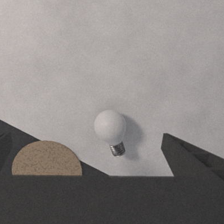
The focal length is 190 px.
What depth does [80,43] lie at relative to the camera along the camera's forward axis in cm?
20.6

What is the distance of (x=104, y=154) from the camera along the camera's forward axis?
0.256 m

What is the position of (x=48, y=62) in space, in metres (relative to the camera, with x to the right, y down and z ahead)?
(-0.073, -0.057, 0.208)

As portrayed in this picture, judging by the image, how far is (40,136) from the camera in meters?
0.236

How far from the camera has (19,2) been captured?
18.4cm

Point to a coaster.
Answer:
(46, 159)

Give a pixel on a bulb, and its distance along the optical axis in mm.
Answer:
[111,130], 205 mm

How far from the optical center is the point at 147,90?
0.769 feet

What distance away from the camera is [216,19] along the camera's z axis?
21.8 cm

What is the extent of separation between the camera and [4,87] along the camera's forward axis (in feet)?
0.689

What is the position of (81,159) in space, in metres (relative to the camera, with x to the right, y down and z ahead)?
(-0.042, 0.066, 0.255)

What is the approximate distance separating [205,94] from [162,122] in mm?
61

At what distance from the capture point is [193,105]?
249 mm
